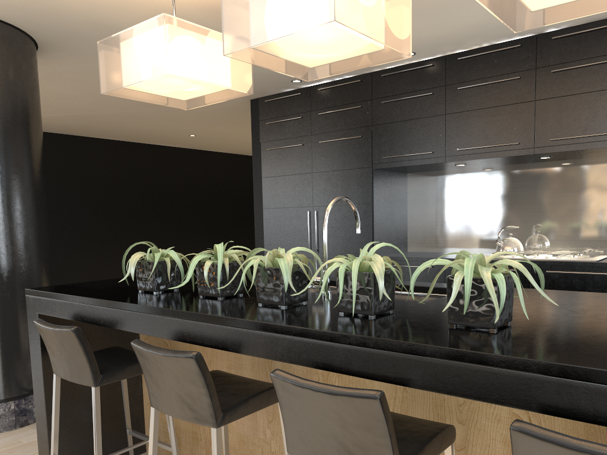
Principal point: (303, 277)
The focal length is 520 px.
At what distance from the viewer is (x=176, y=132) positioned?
25.5 ft

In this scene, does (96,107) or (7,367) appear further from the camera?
(96,107)

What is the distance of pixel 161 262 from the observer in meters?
2.42

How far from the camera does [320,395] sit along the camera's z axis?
1.38 metres

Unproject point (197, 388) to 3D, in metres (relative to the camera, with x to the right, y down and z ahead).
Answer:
(-0.36, 0.38, 1.79)

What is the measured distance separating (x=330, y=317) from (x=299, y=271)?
1.04ft

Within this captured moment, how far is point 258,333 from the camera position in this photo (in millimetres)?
1679

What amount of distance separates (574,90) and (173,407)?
358 cm

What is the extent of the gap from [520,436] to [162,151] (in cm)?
881

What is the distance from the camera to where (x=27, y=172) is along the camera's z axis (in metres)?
3.66

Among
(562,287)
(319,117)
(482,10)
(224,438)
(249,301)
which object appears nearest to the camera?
(249,301)

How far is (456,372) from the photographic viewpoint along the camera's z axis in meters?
1.27

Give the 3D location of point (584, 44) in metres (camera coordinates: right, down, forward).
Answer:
(2.00, -1.66, 3.72)

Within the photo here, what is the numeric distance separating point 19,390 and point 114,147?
5583 millimetres

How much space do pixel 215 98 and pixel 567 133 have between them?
8.57 feet

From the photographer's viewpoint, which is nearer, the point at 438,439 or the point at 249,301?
the point at 438,439

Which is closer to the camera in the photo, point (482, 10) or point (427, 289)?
point (427, 289)

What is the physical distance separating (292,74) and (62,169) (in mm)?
6366

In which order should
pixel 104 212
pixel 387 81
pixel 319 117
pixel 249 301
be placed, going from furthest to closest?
1. pixel 104 212
2. pixel 319 117
3. pixel 387 81
4. pixel 249 301

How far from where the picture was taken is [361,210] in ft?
16.5

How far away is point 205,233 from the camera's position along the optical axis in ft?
32.3

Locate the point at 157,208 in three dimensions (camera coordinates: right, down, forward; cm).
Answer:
(-250, -118, 901)

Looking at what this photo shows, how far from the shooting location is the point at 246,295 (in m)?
2.27
